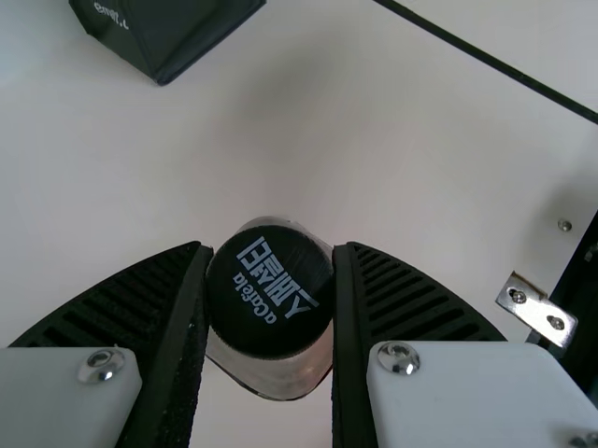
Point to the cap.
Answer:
(270, 289)
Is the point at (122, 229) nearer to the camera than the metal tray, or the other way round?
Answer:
Not found.
